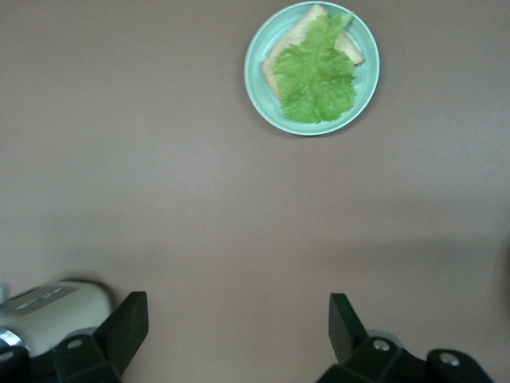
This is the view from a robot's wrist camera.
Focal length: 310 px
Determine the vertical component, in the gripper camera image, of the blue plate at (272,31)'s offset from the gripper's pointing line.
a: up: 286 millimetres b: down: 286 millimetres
a
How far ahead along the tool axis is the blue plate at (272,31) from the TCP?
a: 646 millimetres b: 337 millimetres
b
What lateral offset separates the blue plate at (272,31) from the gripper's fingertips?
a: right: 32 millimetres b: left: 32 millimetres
a
